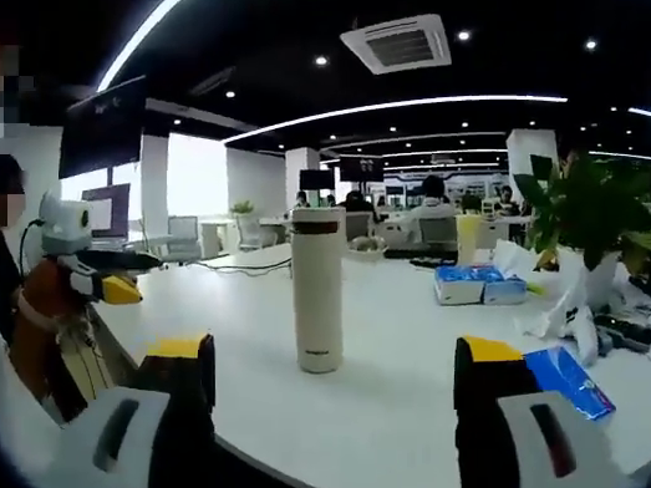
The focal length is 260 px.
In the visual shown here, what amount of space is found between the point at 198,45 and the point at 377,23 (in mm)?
2139

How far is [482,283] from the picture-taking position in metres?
0.498

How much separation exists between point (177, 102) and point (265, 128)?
205.7 cm

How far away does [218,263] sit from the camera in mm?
1074

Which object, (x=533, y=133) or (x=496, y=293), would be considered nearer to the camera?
(x=496, y=293)

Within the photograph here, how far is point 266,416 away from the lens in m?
0.250

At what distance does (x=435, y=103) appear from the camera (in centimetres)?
409.2

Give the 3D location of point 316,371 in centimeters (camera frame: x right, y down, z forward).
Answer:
(-1.3, 18.0, 33.8)

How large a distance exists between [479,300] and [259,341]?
46.5 cm

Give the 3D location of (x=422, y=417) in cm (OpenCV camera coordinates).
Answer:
(10.5, 19.6, 23.0)

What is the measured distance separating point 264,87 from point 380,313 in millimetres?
4285

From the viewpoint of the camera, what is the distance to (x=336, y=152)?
245.12 inches

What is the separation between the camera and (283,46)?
8.343 ft

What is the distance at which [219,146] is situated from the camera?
5623mm

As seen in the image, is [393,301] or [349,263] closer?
[393,301]

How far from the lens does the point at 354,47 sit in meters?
2.201

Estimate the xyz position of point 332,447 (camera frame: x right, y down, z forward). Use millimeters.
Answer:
(6, 205, 204)

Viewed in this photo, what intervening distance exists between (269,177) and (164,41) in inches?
180.37

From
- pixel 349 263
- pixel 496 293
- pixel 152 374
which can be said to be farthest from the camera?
pixel 349 263

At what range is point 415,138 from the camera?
212.45 inches

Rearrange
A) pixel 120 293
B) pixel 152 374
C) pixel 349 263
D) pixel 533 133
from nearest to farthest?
pixel 152 374 < pixel 120 293 < pixel 349 263 < pixel 533 133

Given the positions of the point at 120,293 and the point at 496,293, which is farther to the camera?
the point at 496,293

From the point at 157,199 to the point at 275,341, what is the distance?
4965 mm
